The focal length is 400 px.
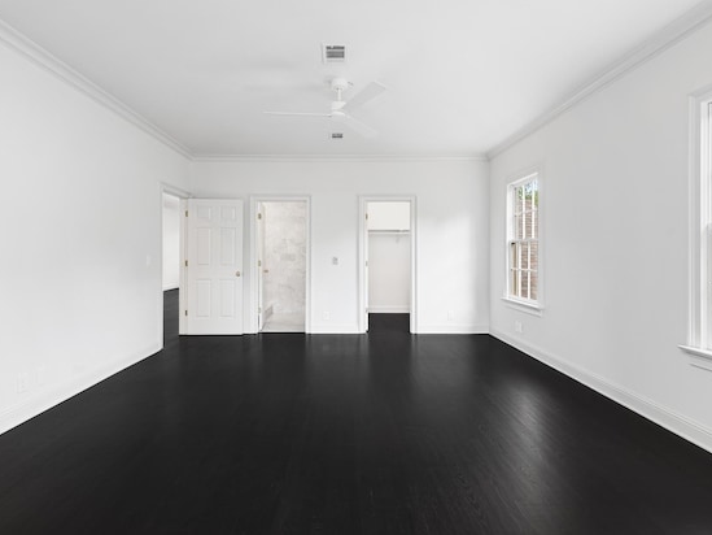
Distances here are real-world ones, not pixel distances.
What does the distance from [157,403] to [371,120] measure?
11.5ft

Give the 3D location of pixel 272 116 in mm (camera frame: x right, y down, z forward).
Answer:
(-899, -1630, 4281)

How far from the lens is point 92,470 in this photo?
2212 millimetres

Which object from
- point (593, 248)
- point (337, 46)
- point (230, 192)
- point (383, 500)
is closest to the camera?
point (383, 500)

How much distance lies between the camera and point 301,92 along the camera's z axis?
3.69 m

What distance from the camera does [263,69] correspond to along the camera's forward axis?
3.23 meters

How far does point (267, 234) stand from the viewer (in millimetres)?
8022

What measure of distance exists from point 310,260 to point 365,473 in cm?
408

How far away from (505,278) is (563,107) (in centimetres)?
236

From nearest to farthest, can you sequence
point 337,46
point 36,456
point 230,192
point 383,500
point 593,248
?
point 383,500 → point 36,456 → point 337,46 → point 593,248 → point 230,192

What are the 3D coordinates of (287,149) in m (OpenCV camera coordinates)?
(-0.98, -1.66, 5.63)

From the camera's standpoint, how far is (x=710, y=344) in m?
2.61

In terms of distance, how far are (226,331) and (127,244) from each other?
2133 mm

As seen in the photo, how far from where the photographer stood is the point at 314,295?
6071 millimetres

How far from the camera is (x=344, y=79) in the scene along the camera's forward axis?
3.36m

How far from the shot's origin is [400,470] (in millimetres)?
2245

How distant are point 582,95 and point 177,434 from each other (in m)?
4.37

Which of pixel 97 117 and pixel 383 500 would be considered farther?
pixel 97 117

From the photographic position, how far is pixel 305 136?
501 centimetres

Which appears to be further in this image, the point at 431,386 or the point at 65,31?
the point at 431,386

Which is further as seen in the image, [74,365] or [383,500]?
[74,365]

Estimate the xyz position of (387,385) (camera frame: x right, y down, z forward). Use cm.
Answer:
(28, 108, 372)

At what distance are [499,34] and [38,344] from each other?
13.3 feet
